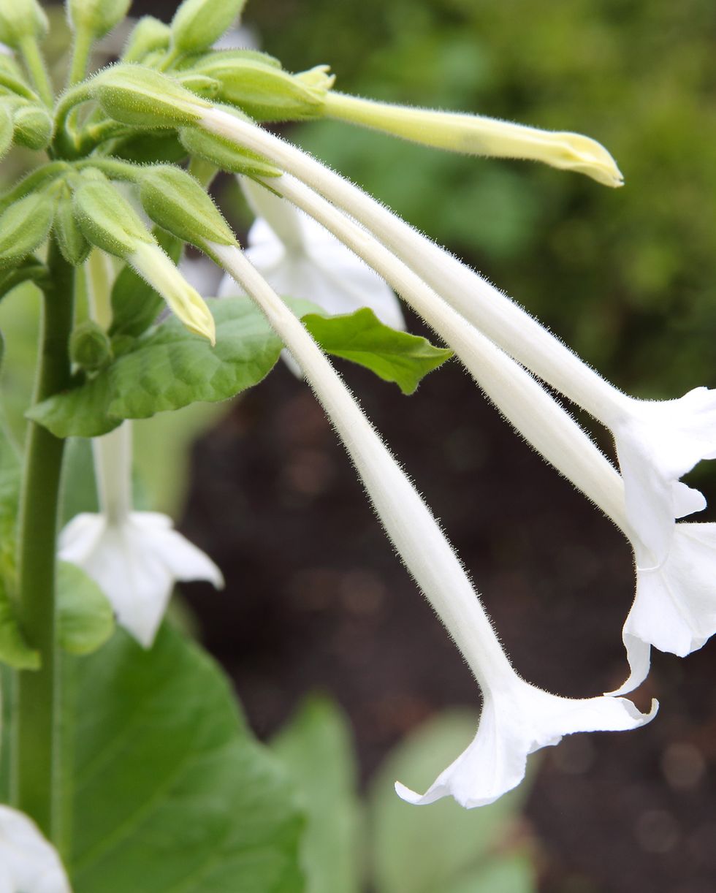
Operator: Tell me how far it is between the flared white petal seen at x=521, y=739 and the long flower tube seen at x=442, y=587. Tell me briefly.
Robot: Roughly 0.023 m.
Operator: Please work out how wide the green calyx seen at x=266, y=85 is. Tell me briefly.
Robot: About 0.009 m across.
Operator: Can you estimate how long the long flower tube seen at x=442, y=587 is? Tell me briefly.
Robot: close to 0.079 m
Operator: Ignore everything else; how wide is the long flower tube seen at x=442, y=587? Tell me briefly.
Robot: Around 0.006 m across.
